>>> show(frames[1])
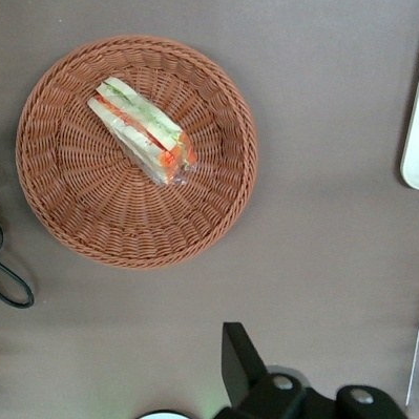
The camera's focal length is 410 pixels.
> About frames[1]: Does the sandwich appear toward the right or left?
left
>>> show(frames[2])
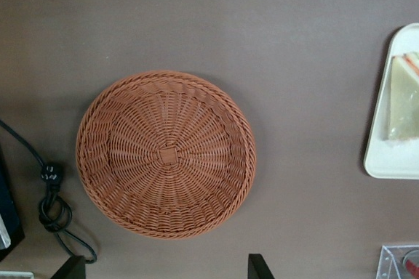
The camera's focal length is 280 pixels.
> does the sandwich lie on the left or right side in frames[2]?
right
